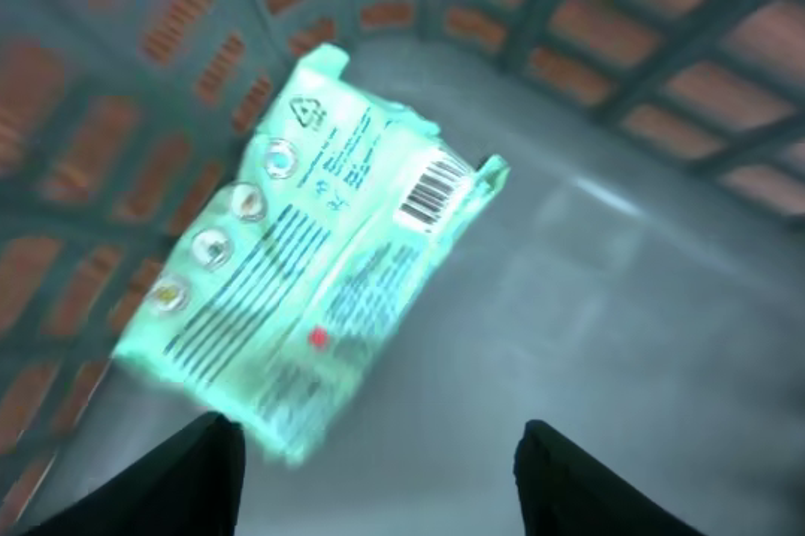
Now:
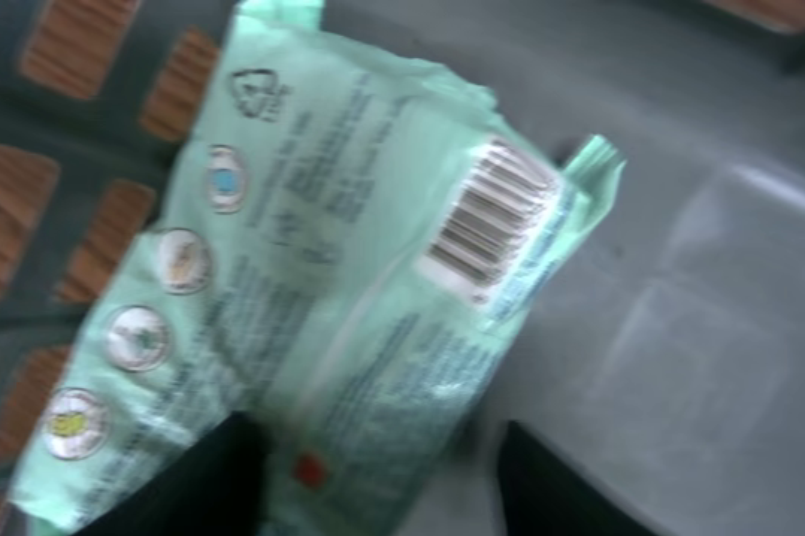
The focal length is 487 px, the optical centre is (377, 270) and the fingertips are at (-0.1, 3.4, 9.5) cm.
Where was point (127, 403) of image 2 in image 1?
[202, 286]
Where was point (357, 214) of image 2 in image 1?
[360, 184]
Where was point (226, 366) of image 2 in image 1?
[270, 266]
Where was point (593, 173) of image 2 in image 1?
[492, 174]
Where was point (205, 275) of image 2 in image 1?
[261, 212]
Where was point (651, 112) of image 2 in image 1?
[527, 143]
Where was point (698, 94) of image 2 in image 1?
[552, 135]
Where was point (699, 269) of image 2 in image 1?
[551, 236]
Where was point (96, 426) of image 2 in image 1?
[183, 297]
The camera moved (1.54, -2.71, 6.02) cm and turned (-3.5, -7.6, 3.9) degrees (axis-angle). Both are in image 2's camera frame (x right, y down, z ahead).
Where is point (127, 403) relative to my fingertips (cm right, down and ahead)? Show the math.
In image 1: (202, 286)
Lens distortion: small
Corrected for the turn = (202, 286) rotated by (3.5, 7.6, -3.9) degrees = (273, 265)
Shift in x = 273 - 127 = 146 px
Pixels from centre = 273 - 377 = -104 px
Depth = (focal length * move right - pixels from centre * move ahead) / shift = (487 * 1.54 - (-104) * 6.02) / 146 = (749.98 - (-626.08)) / 146 = 1376.06 / 146 = 9.4 cm
Right of the camera = (x - centre x) * depth / focal length = (127 - 377) * 9.4 / 487 = -4.8 cm
Down from the camera = (y - centre y) * depth / focal length = (403 - 270) * 9.4 / 487 = 2.6 cm
Offset = (right, down, depth) - fingertips = (-4.8, 2.6, 9.4) - (-0.1, 3.4, 9.5) = (-4.7, -0.8, -0.1) cm
Between the fingers? maybe
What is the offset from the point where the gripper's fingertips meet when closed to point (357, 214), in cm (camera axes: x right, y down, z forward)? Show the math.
In image 1: (360, 184)
Lens distortion: small
Corrected for the turn = (360, 184) rotated by (3.5, 7.6, -3.9) degrees = (418, 152)
Shift in y = 152 - 214 = -62 px
Pixels from centre = 152 - 270 = -118 px
Depth = (focal length * move down - pixels from centre * move ahead) / shift = (487 * (-2.71) - (-118) * 6.02) / (-62) = (-1319.77 - (-710.36)) / (-62) = -609.41 / (-62) = 9.8 cm
Right of the camera = (x - centre x) * depth / focal length = (357 - 377) * 9.8 / 487 = -0.4 cm
Down from the camera = (y - centre y) * depth / focal length = (214 - 270) * 9.8 / 487 = -1.1 cm
Offset = (right, down, depth) - fingertips = (-0.4, -1.1, 9.8) - (-0.1, 3.4, 9.5) = (-0.3, -4.5, 0.3) cm
Between the fingers? no
